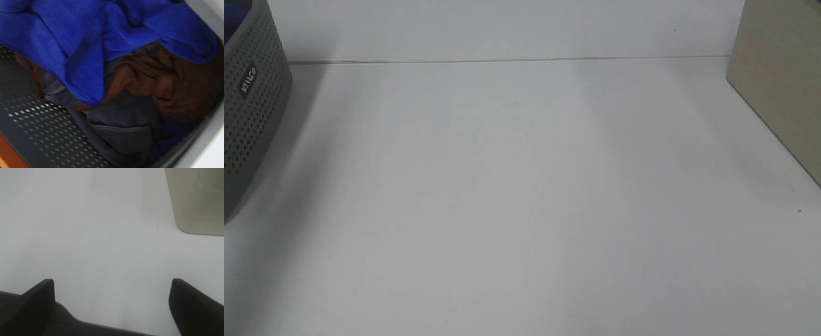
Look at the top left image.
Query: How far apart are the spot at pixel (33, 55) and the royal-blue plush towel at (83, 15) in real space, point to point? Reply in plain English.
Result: Roughly 3.6 inches in a straight line.
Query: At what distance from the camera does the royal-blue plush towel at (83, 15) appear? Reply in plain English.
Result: Roughly 16.6 inches from the viewpoint.
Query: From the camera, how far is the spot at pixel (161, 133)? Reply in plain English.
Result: The spot at pixel (161, 133) sits about 16.1 inches away.
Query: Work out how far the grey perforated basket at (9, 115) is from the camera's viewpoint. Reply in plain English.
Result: 15.7 inches.
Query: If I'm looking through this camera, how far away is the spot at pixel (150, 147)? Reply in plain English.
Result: It's 15.7 inches away.
